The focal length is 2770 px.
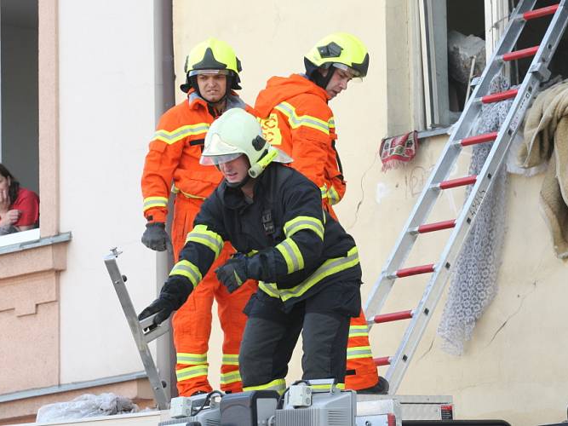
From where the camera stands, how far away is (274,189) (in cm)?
1148

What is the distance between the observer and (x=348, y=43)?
1336 centimetres

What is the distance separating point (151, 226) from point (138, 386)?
4.16 m

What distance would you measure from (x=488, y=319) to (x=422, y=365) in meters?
0.62

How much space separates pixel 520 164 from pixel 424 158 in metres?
1.23

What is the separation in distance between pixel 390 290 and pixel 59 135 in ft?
16.3

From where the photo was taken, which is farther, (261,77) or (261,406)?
(261,77)

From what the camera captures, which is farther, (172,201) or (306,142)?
(172,201)

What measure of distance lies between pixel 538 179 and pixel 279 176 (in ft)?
9.99

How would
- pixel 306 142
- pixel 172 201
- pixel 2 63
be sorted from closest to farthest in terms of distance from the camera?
pixel 306 142, pixel 172 201, pixel 2 63

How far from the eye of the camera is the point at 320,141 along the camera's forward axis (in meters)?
13.2

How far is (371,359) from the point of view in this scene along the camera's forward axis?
498 inches

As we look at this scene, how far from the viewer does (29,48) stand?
77.1 feet

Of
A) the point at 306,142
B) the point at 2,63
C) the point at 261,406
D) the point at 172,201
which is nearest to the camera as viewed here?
the point at 261,406

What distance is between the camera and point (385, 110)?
15.8 meters

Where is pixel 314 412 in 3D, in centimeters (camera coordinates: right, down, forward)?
(11, 73, 1014)

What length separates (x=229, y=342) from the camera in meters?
13.6

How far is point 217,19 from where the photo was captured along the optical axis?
17911 millimetres

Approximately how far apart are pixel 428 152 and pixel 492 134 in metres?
1.26

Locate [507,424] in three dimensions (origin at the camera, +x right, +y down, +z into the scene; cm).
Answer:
(96, 91, 1187)

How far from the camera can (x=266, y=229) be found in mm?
11490

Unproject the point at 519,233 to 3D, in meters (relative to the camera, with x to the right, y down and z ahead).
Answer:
(1.22, 0.10, 14.34)

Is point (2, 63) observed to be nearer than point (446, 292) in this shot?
No
